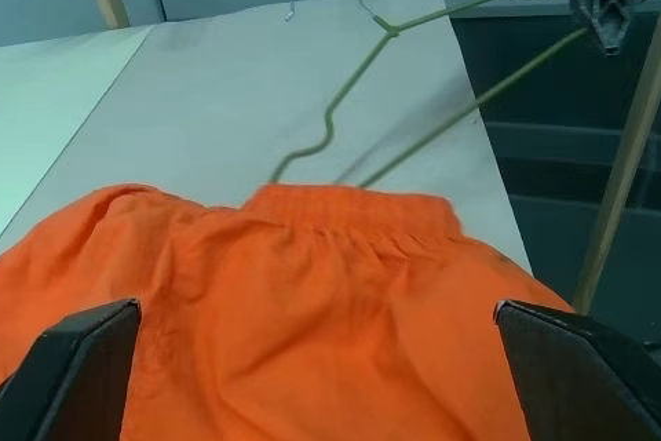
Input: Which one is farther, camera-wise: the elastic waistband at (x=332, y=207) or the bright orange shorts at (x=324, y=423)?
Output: The elastic waistband
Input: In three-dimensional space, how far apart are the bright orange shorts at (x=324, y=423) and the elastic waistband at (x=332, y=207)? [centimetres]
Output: Approx. 13.6 cm
